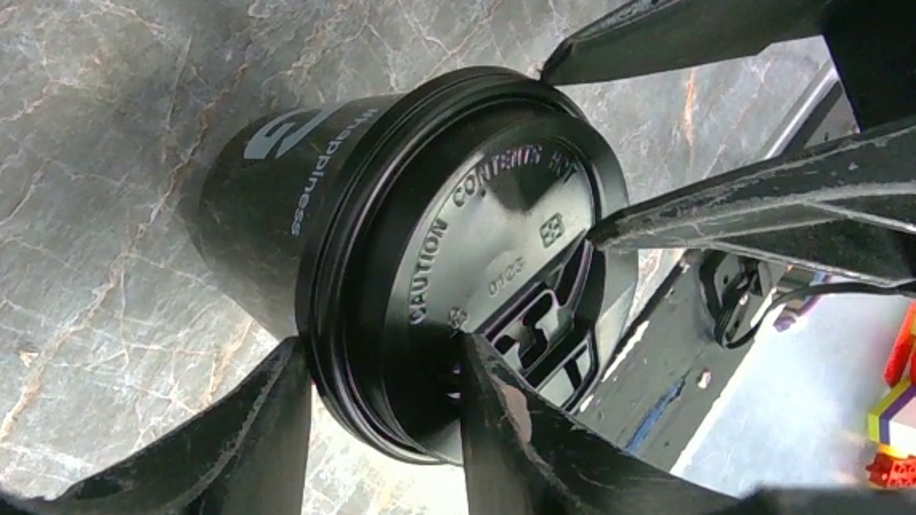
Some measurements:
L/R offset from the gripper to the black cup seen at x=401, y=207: right: 0.004 metres
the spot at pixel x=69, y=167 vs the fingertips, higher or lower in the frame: higher
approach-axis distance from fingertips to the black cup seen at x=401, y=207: 0.008 metres
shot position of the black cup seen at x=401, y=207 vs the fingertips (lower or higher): higher
